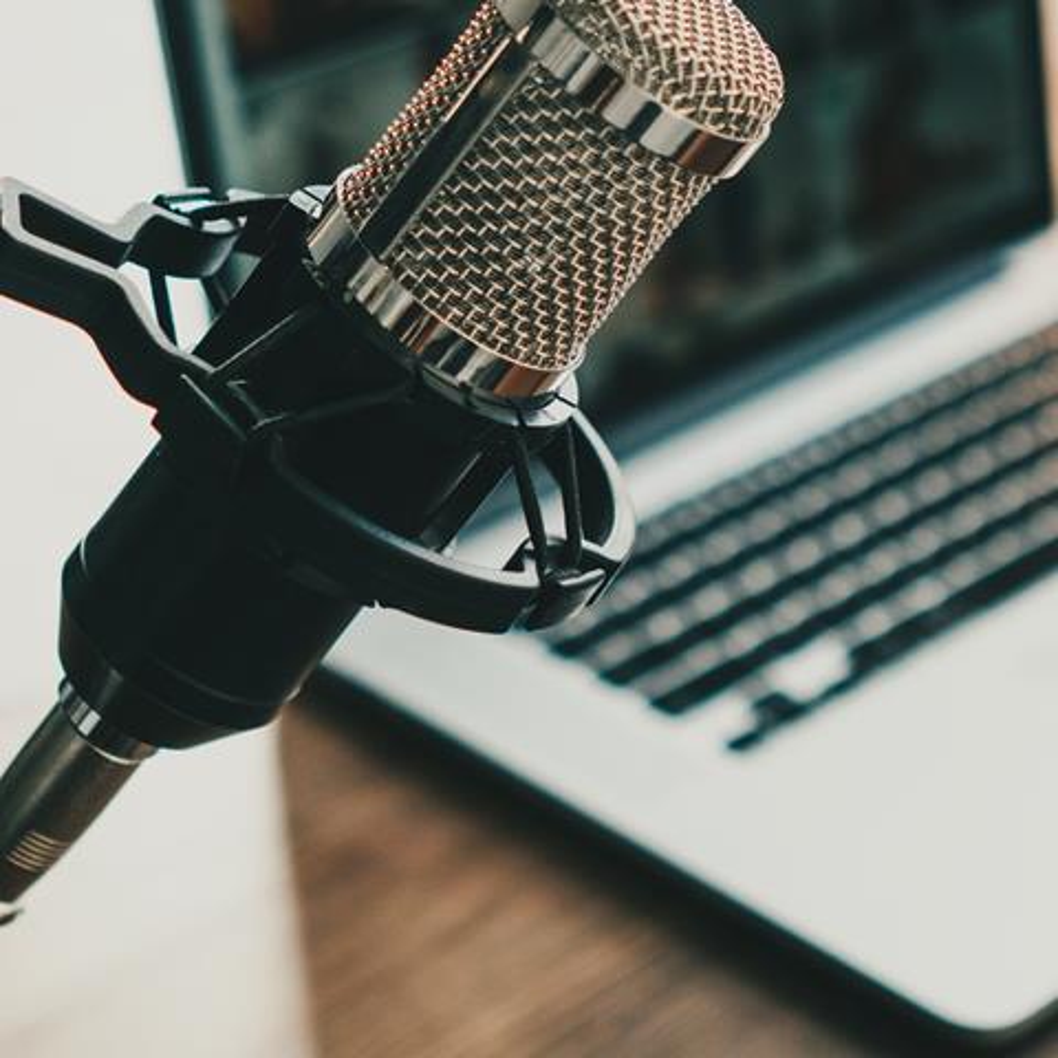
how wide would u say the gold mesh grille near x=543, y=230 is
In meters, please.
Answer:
0.040
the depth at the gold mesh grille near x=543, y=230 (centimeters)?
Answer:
44.8
